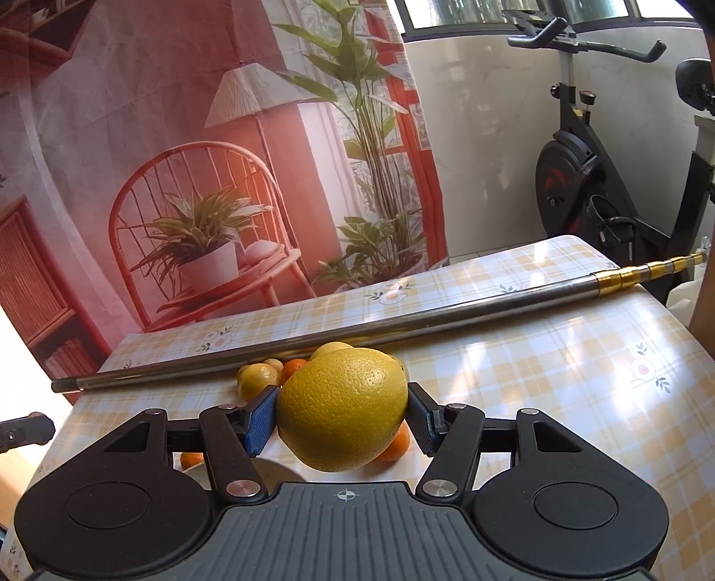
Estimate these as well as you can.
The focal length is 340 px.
point-to-point distance the small orange near 403,442–the large yellow lemon near 341,408:
15.6 cm
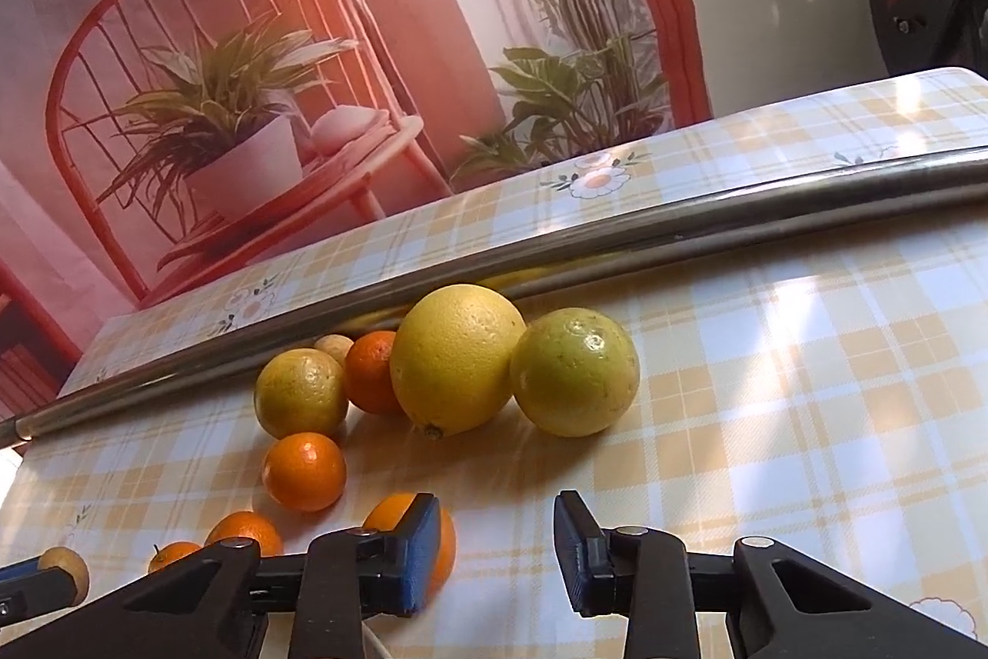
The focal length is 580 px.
point-to-point distance the large yellow citrus near 454,344–the long metal pole near 813,202:
17.3 cm
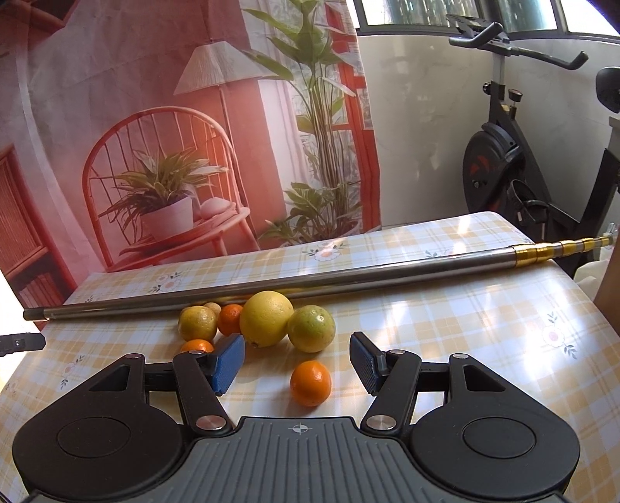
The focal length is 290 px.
point-to-point distance the large yellow citrus near 266,313–the orange near 310,379:
8.5 cm
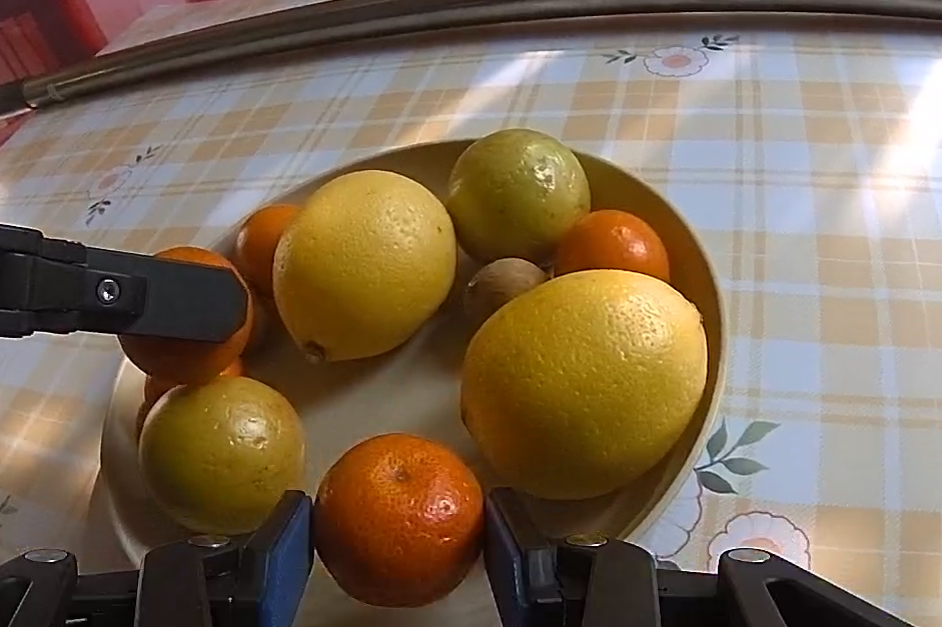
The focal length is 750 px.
point-to-point distance the tangerine near 395,520–the yellow lemon near 585,376:
5.9 cm
